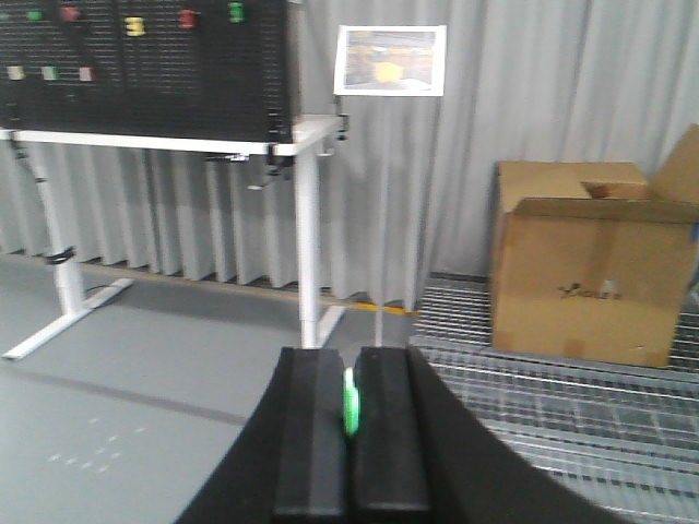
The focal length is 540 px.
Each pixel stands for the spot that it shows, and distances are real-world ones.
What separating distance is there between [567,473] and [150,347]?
4.787ft

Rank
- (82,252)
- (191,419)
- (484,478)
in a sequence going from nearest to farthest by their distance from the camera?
(484,478) → (191,419) → (82,252)

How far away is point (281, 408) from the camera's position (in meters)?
0.095

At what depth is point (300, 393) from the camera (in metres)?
0.099

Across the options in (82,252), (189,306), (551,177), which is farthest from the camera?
(82,252)

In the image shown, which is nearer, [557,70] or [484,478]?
[484,478]

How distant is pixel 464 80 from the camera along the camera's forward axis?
6.425 ft

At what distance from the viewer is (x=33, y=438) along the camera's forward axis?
1591 mm

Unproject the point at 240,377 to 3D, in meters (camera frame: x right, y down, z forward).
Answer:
(-0.367, 0.449, 1.851)

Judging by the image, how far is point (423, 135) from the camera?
2007 mm

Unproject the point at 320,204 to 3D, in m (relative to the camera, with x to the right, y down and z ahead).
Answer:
(-0.114, -0.169, 2.214)

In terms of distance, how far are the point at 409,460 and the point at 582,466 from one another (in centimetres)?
156.6

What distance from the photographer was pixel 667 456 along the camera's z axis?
4.529 ft

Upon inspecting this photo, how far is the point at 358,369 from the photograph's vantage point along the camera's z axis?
11.1 centimetres

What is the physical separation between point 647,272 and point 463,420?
1575 millimetres

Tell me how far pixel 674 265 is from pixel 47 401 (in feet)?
6.236

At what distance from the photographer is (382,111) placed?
2.028 meters

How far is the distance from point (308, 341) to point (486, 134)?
1.004 metres

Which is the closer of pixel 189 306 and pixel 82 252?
pixel 189 306

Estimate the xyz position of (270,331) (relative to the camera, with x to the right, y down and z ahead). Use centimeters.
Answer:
(-30.6, 33.6, 212.0)

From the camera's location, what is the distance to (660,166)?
1.855m

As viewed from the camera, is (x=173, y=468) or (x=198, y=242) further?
(x=198, y=242)

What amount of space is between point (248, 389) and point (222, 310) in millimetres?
557
